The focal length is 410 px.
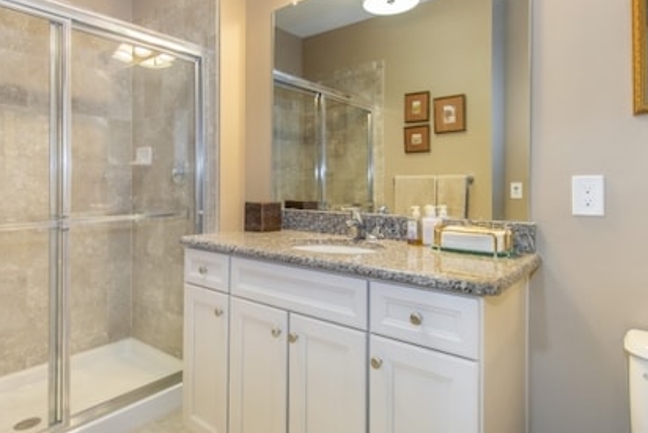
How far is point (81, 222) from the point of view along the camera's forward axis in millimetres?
2134

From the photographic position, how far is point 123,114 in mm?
2574

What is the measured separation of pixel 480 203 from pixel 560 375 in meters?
0.60

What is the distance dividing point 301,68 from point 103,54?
128 cm

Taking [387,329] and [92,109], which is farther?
[92,109]

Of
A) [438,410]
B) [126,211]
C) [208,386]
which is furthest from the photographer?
[126,211]

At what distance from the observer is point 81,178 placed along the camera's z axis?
244cm

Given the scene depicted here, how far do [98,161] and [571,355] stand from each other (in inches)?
103

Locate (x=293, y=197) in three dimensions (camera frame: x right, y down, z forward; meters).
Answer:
(-0.17, -0.11, 2.14)

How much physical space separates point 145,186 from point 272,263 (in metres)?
1.54

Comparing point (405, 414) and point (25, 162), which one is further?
point (25, 162)

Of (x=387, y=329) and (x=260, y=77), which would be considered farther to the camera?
(x=260, y=77)

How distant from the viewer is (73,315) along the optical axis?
2479mm

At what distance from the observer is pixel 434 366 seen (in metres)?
1.14

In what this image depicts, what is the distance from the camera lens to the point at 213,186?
219 centimetres

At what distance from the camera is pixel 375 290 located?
1229mm

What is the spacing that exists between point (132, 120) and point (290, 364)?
6.61ft

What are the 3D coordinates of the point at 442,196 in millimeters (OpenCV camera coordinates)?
(461, -91, 1650)

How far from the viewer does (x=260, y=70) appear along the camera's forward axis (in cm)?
216

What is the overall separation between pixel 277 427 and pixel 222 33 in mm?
1876

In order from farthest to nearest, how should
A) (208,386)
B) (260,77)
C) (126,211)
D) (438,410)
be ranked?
(126,211)
(260,77)
(208,386)
(438,410)

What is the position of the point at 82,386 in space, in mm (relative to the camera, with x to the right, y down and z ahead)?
(-1295, 893, 2191)

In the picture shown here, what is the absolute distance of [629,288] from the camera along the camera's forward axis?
1.32 metres
